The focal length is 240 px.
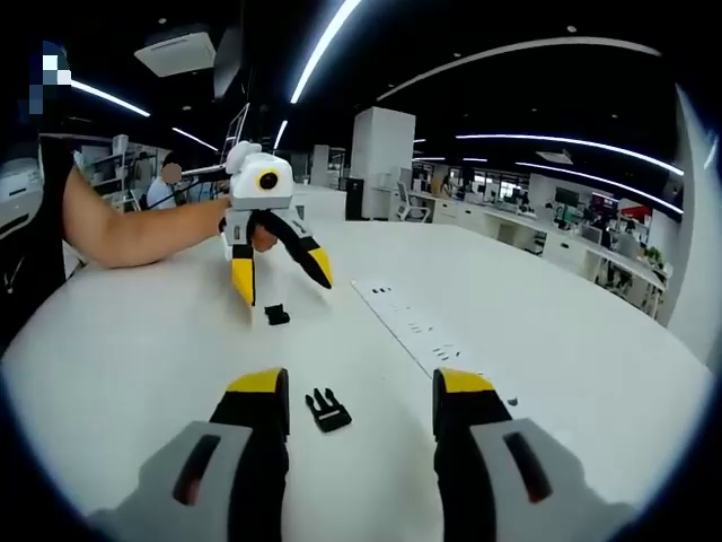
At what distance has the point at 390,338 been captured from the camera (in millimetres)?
208

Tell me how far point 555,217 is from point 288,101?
569.4 cm

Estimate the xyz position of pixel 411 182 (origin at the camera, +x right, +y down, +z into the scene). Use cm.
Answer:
(84.8, -145.5, 370.7)

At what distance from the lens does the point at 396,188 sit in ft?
12.353

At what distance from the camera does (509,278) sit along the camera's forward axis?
0.376 meters

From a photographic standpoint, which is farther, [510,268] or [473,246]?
[473,246]

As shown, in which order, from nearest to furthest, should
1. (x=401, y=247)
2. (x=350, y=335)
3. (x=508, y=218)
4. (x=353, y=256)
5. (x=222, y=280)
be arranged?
(x=350, y=335) → (x=222, y=280) → (x=353, y=256) → (x=401, y=247) → (x=508, y=218)

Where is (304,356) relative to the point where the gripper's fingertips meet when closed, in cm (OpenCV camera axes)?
(-5.6, 1.4, 5.0)

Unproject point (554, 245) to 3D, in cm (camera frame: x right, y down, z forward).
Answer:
(159.8, -19.8, 146.2)

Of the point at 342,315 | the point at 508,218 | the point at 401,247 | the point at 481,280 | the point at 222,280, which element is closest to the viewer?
the point at 342,315

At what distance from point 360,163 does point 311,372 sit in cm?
507.2

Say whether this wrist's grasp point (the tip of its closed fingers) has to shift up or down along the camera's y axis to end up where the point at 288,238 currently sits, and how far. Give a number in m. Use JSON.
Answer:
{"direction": "up", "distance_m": 0.091}

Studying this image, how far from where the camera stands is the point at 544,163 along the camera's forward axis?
3529 mm

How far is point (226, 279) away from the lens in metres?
0.293

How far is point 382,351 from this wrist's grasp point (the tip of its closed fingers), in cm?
6.5

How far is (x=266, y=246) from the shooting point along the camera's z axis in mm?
295

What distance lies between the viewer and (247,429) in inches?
2.28

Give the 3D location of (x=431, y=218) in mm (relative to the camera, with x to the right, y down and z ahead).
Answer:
(965, -694, 3067)

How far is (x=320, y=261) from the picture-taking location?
260mm

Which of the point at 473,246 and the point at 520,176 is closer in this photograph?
the point at 473,246

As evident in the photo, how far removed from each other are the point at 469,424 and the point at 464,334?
165 mm

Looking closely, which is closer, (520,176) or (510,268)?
(510,268)

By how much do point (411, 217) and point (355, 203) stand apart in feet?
6.013

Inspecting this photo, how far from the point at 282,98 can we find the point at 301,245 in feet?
17.125

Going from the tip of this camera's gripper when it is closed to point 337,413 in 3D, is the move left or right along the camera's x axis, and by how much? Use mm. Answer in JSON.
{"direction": "left", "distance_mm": 25}

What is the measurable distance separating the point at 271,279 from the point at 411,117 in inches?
210.09

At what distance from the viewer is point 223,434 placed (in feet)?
0.171
